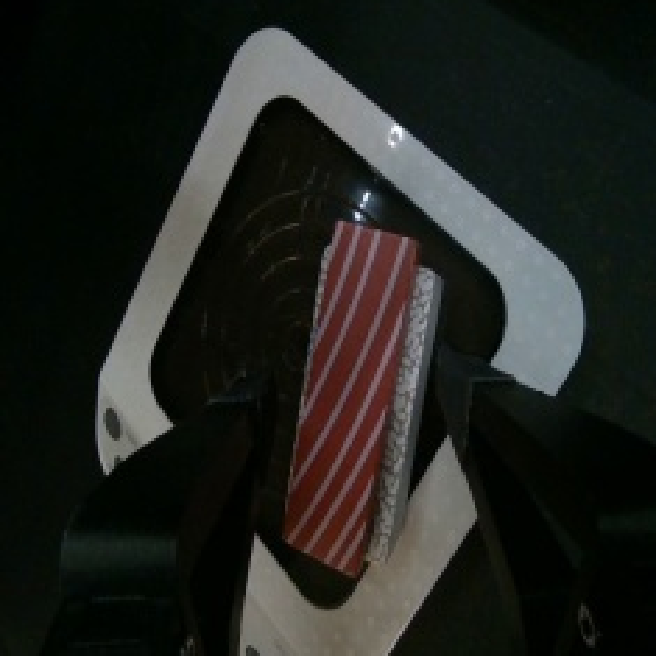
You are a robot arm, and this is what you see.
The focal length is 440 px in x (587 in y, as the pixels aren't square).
How far is the white tray near x=526, y=294 from where the picture was taken? Reply in plain English. (Use n/a if it's out of view.)
=> The distance between the camera and the white tray near x=526, y=294 comes out to 14.0 centimeters.
Distance of pixel x=182, y=113 from the lens? Reply in plain English.
=> The camera is separated from pixel x=182, y=113 by 21.4 centimeters.
